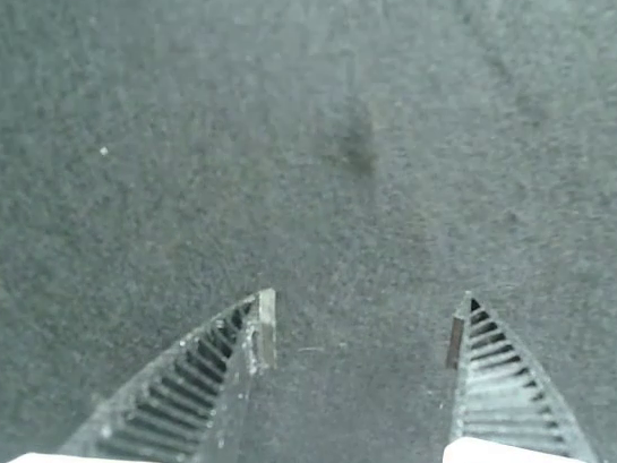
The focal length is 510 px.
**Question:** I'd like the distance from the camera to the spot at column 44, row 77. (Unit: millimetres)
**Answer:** 131 millimetres

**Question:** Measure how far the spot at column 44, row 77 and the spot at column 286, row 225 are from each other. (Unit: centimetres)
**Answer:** 7.1 centimetres

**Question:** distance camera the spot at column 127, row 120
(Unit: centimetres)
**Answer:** 13.2 centimetres

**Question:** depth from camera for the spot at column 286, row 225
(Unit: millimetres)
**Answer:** 132 millimetres

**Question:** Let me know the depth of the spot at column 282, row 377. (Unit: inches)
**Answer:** 5.1 inches

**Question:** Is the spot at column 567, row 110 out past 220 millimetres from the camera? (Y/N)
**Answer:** N

